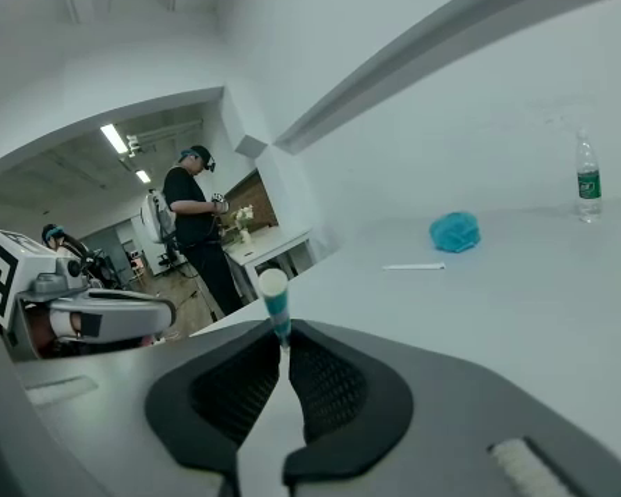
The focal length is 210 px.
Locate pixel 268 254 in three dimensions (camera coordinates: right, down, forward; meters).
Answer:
(-0.272, 0.039, 1.341)

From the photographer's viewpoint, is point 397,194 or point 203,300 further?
point 203,300

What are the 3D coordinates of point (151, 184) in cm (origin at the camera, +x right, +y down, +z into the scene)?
(-418.0, -159.6, 444.1)

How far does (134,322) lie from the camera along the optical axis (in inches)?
5.32

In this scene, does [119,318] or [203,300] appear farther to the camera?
[203,300]

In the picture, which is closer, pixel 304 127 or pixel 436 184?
pixel 436 184

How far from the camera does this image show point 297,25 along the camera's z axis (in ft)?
2.57

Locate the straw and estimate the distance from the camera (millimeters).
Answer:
(276, 302), 72 millimeters

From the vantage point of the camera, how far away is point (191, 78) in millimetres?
1190

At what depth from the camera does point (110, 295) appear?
0.523 feet

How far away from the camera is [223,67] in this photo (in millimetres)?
1313

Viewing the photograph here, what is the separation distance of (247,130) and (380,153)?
41.32 inches

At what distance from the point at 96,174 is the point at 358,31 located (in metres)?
6.61

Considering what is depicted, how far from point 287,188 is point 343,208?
48.9 centimetres

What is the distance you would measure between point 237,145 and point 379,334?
5.925ft

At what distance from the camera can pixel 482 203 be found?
75.5cm

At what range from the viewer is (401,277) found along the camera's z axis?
54.7cm

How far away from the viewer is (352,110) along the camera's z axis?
101.4 centimetres
